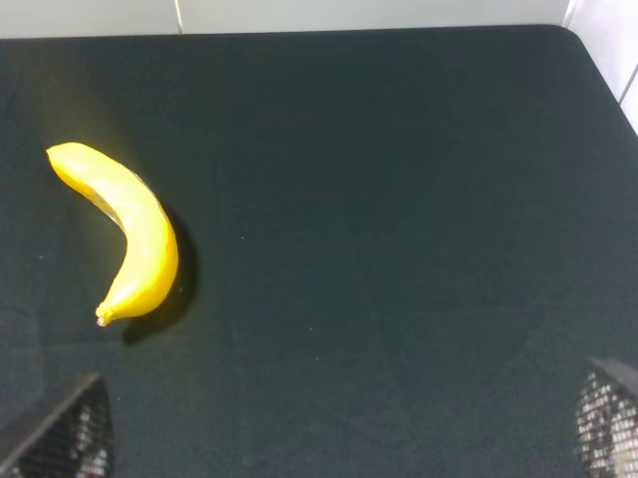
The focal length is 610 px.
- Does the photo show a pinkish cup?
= Nope
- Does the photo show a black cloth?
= Yep
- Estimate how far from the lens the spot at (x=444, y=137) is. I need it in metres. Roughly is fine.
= 0.54
